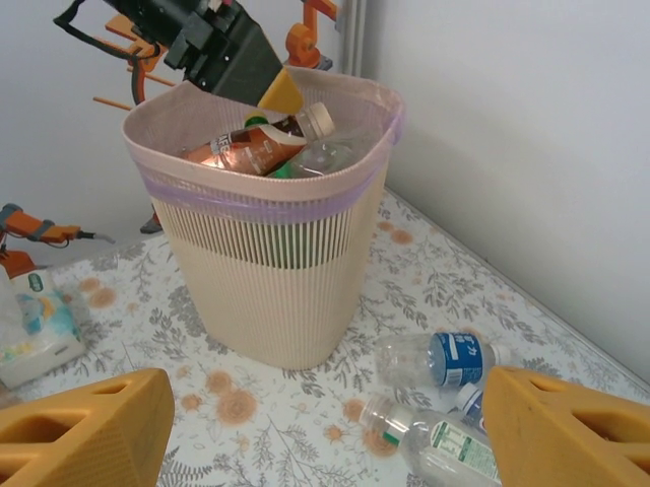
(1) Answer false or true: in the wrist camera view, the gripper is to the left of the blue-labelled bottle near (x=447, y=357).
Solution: true
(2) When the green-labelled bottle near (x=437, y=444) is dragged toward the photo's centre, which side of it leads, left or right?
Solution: left
